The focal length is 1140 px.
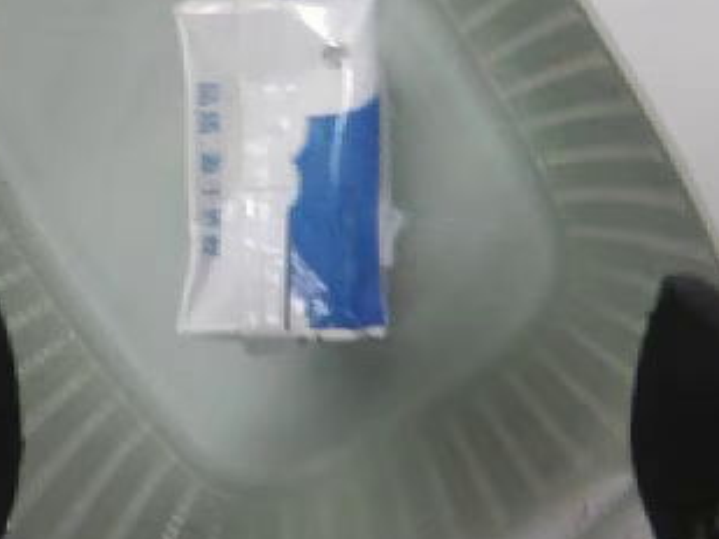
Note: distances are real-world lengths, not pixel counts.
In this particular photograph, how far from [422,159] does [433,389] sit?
63 mm

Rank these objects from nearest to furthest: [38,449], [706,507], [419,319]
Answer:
[706,507]
[38,449]
[419,319]

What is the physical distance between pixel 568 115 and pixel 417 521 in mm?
111

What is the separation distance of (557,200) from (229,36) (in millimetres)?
124

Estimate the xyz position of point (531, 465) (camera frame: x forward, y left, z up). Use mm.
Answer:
(319, -47, -53)

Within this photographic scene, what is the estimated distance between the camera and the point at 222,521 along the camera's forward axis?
12.17 inches

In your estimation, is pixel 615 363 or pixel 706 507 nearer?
pixel 706 507

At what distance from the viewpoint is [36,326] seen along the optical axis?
1.008 ft

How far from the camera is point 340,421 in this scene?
12.73 inches

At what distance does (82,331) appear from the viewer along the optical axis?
1.048 ft

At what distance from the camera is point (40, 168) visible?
1.037 ft

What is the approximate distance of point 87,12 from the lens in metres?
0.312

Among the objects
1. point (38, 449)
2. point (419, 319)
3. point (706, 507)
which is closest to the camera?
point (706, 507)

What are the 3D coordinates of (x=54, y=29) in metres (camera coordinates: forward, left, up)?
(0.312, 0.085, 0.067)

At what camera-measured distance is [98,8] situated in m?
0.312

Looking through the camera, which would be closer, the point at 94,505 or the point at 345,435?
the point at 94,505

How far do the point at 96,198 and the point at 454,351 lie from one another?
10.8 cm

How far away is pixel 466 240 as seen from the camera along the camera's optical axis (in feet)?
1.039

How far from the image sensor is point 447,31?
0.307 meters

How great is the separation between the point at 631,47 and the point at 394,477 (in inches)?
5.19

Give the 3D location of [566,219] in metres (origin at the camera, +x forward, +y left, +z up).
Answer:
(0.312, -0.056, 0.014)
